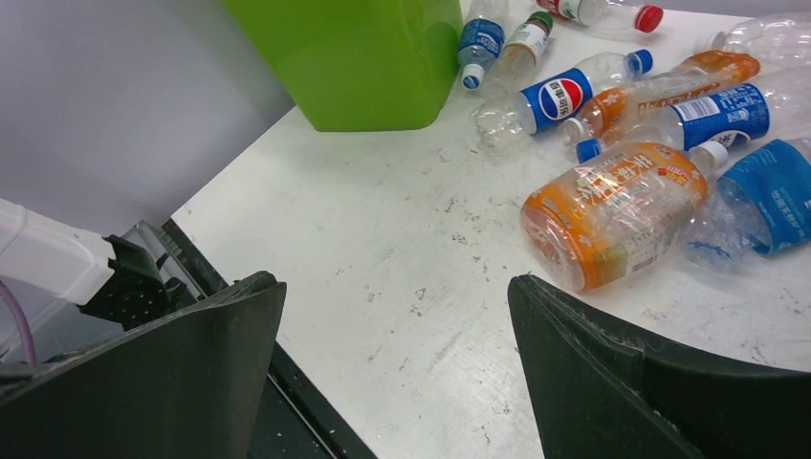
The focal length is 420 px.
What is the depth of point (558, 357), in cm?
10.3
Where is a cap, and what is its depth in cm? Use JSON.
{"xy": [646, 26], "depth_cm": 54.6}
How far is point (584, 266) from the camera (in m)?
0.352
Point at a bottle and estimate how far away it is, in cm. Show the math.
Position in the image: (606, 215)
Edges: (536, 254), (726, 160)
Size in pixels = sqrt((726 - 536)**2 + (254 - 160)**2) = 212 px
Real size ~ 19.8 cm
Distance from the camera = focal length * real size / size in pixels = 420 * 19.8 / 212 = 39.2 cm
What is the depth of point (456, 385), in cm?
38.8
